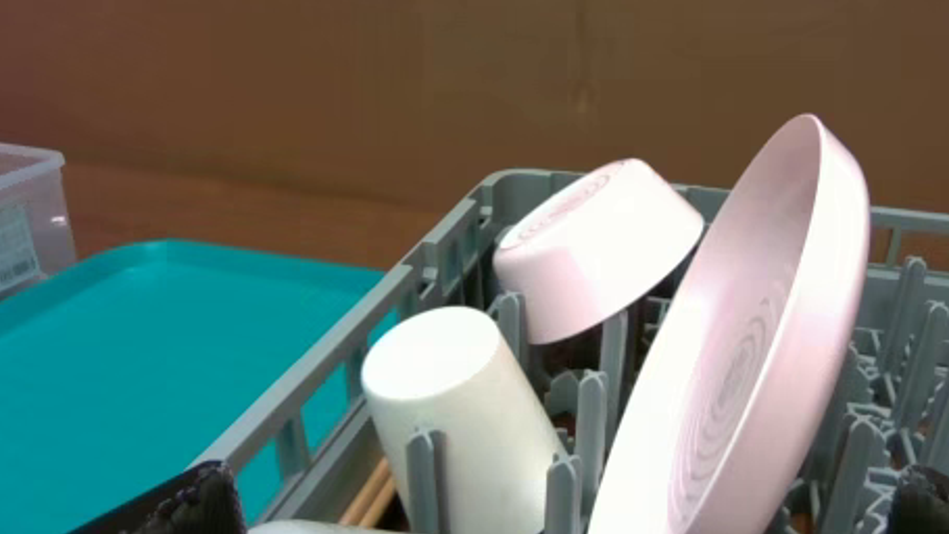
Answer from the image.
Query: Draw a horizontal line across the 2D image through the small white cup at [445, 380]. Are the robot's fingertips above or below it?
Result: below
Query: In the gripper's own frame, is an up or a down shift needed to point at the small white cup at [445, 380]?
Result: down
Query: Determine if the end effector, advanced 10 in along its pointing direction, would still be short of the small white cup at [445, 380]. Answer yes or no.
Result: no
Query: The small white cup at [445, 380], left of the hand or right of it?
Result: left
